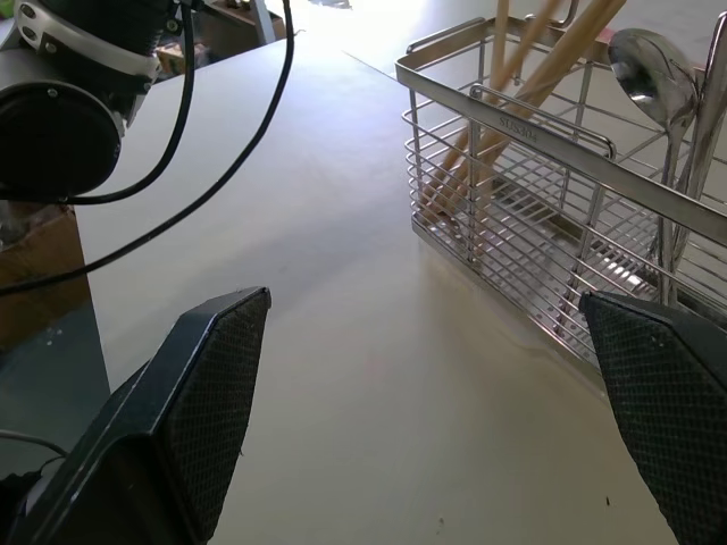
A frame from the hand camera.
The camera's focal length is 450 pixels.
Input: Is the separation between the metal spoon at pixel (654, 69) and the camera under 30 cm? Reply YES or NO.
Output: YES
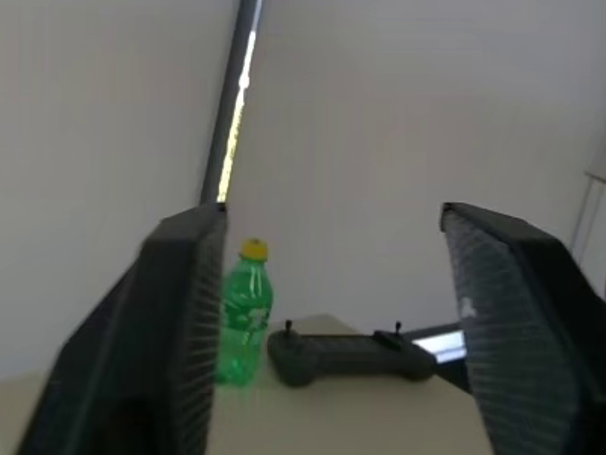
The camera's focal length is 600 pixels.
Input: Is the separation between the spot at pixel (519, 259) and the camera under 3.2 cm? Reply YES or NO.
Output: NO
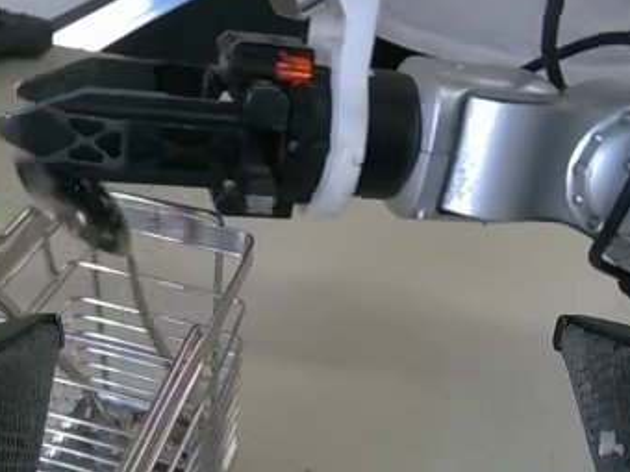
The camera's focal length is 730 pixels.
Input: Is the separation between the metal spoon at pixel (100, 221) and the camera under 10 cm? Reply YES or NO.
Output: NO
